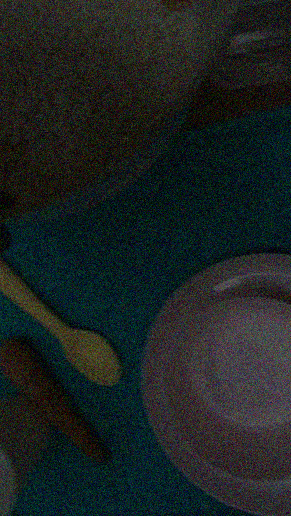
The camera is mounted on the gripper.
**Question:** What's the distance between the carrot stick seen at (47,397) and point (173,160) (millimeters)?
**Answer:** Best guess: 214 mm.

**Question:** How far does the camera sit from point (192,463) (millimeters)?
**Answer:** Its depth is about 329 mm.

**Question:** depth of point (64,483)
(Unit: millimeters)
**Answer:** I'd say 362 mm.

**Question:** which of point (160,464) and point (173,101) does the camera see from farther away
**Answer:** Point (160,464) is deeper.

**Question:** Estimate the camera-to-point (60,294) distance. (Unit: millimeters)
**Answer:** 357 mm, roughly.

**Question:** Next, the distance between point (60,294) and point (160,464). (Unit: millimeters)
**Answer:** ~156 mm

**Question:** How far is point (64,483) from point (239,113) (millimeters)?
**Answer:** That's roughly 334 mm.

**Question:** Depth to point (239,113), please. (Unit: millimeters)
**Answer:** 327 mm or so.

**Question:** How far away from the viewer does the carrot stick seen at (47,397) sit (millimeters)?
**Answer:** Its depth is about 342 mm.

